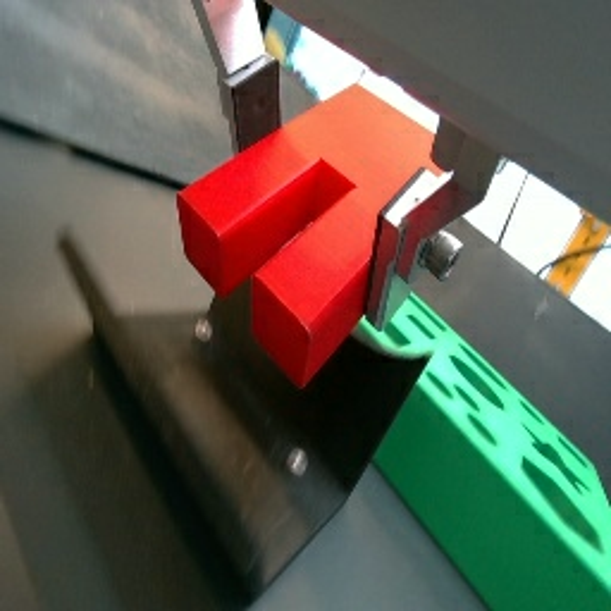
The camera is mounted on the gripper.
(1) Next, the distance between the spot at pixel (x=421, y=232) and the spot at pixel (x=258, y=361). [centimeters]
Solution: about 12.8 cm
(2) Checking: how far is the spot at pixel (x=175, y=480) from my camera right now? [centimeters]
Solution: about 14.5 cm
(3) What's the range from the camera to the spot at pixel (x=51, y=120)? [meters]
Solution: about 0.282 m
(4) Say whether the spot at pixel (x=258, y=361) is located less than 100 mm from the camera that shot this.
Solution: nope
